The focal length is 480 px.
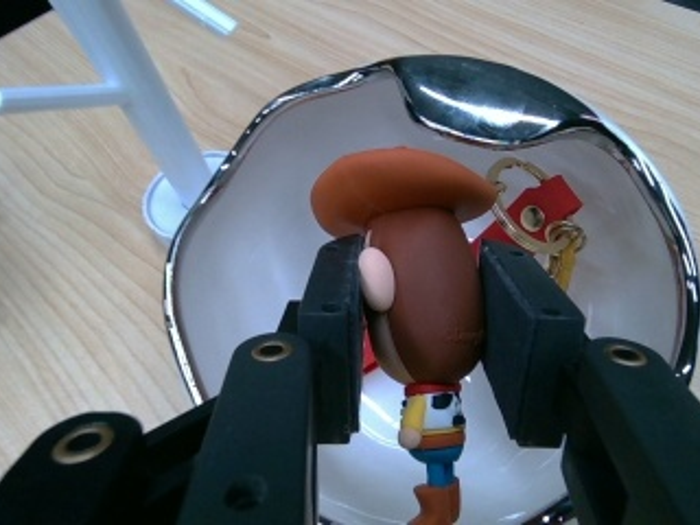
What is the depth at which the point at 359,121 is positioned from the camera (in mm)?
144

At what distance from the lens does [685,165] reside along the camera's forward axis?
228mm

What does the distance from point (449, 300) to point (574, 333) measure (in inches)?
0.99

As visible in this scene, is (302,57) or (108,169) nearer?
(108,169)

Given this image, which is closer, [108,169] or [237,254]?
[237,254]

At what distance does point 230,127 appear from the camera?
288 millimetres

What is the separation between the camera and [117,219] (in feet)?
0.858

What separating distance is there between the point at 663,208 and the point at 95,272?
245mm

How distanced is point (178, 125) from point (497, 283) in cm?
16.4

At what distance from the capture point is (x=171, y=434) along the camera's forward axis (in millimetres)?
68

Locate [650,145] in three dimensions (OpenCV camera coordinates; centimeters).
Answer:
(15.7, -6.1, 23.7)

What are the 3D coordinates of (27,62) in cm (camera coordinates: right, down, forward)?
(-22.8, -14.2, 35.2)

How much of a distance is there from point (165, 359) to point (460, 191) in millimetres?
167

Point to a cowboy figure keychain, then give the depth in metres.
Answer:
(425, 294), 0.091 metres

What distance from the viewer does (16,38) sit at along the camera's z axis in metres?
0.370

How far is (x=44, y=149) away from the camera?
300mm

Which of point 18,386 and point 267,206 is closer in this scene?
point 267,206

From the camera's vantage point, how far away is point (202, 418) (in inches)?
2.79
